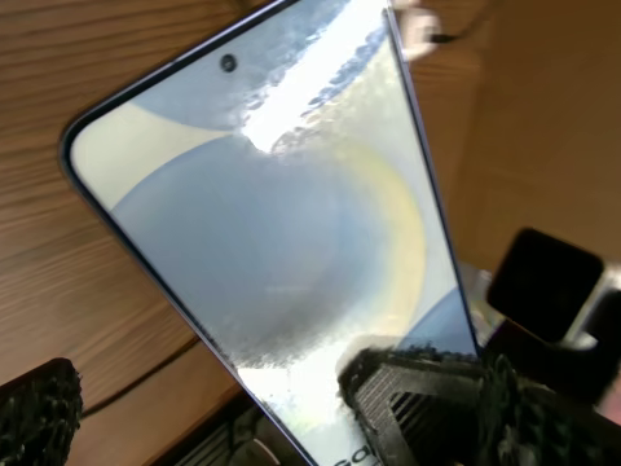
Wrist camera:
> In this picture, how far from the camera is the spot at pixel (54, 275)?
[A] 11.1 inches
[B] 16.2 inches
A
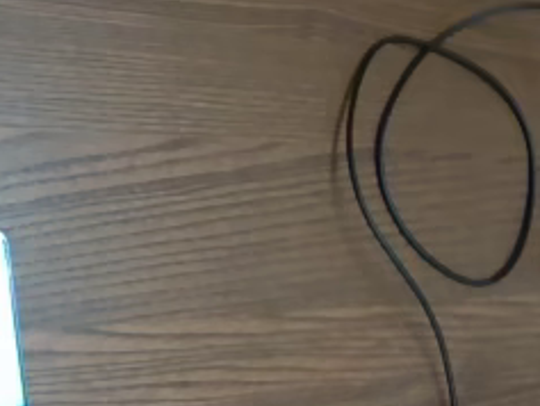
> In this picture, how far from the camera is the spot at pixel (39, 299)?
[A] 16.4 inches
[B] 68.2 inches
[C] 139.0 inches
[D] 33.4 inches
A
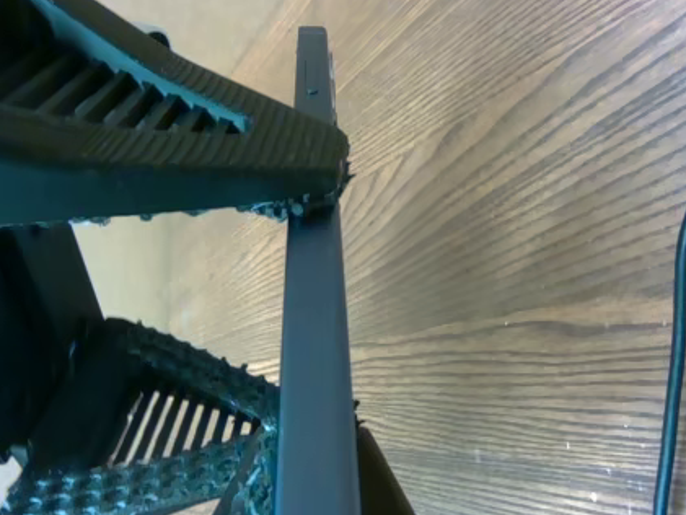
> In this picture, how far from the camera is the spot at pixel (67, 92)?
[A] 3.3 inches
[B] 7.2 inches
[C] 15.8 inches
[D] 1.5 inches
A
